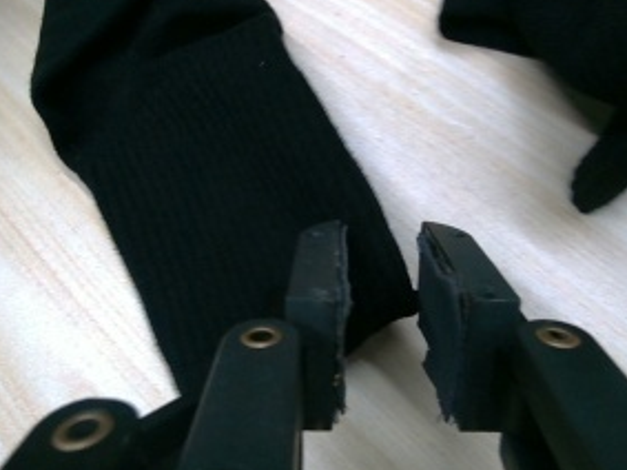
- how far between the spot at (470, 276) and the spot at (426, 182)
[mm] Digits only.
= 63
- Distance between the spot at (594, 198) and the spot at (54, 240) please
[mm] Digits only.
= 153
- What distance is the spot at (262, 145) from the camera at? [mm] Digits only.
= 129
